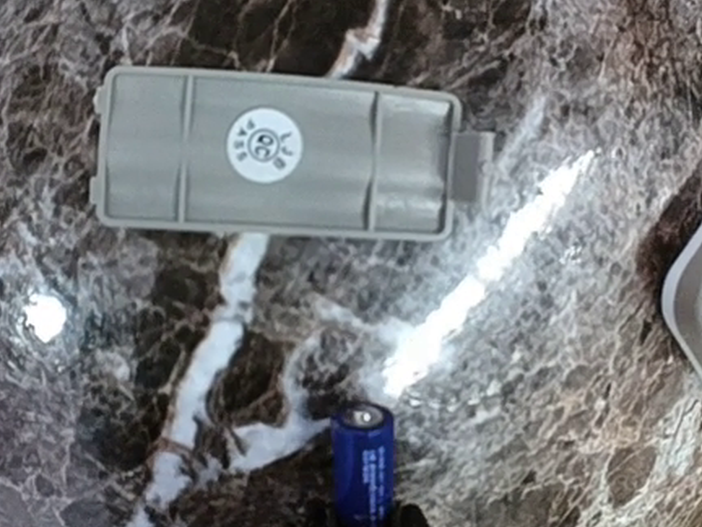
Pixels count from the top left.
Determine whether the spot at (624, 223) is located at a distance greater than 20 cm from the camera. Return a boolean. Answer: False
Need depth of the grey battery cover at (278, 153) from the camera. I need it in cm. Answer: Approximately 8.2 cm.
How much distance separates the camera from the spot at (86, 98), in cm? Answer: Approximately 7.6 cm.
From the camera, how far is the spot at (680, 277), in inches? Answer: Approximately 3.9 in.
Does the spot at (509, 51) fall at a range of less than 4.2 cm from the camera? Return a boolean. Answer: False
